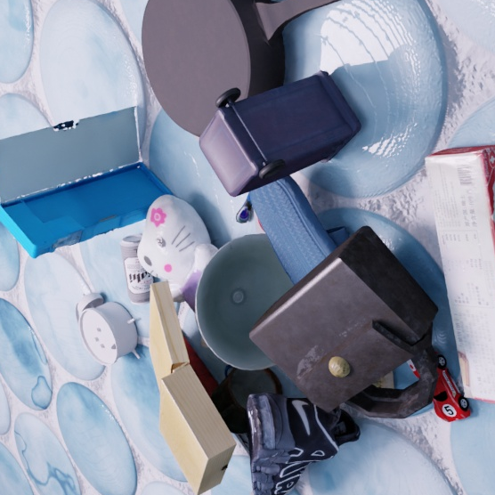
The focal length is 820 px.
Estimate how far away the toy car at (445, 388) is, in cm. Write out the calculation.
Edge pixels: (411, 362), (445, 421)
True span ~ 7.9 cm
Span in pixels = sqrt((445 - 411)**2 + (421 - 362)**2) = 68 px
Depth = focal length * true span / span in pixels = 820 * 7.9 / 68 = 95.3 cm
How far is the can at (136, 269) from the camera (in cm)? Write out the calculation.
Edge pixels: (132, 235), (144, 303)
True span ~ 11.0 cm
Span in pixels = sqrt((144 - 132)**2 + (303 - 235)**2) = 69 px
Depth = focal length * true span / span in pixels = 820 * 11.0 / 69 = 130.7 cm
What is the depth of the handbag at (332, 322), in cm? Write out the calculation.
Edge pixels: (303, 277), (421, 409)
True span ~ 20.3 cm
Span in pixels = sqrt((421 - 303)**2 + (409 - 277)**2) = 177 px
Depth = focal length * true span / span in pixels = 820 * 20.3 / 177 = 94.0 cm
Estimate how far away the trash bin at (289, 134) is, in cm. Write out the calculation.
Edge pixels: (204, 155), (345, 97)
True span ~ 16.6 cm
Span in pixels = sqrt((345 - 204)**2 + (155 - 97)**2) = 152 px
Depth = focal length * true span / span in pixels = 820 * 16.6 / 152 = 89.6 cm
